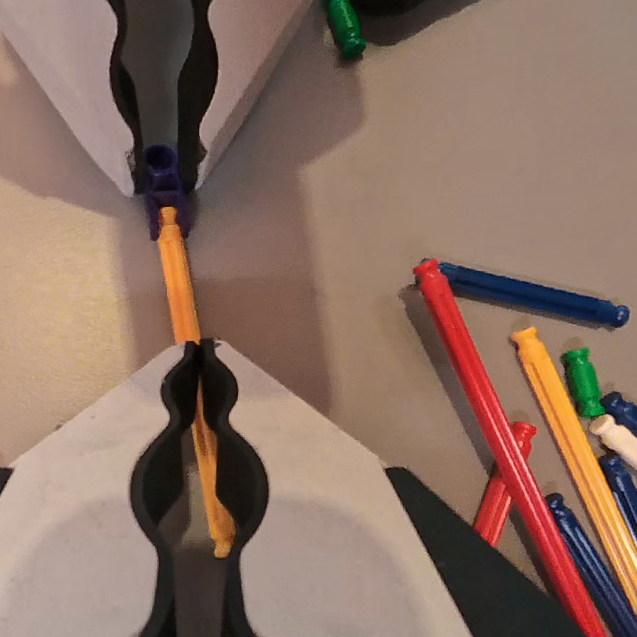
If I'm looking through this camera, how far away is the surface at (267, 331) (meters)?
It's about 0.163m away.
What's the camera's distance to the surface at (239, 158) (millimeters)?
About 170mm from the camera.
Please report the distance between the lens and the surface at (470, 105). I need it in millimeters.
Maybe 189mm.
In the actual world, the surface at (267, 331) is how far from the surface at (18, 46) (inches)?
3.2in
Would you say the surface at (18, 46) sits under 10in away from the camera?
Yes
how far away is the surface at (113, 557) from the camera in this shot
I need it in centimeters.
The camera is 7.3cm from the surface at (113, 557).
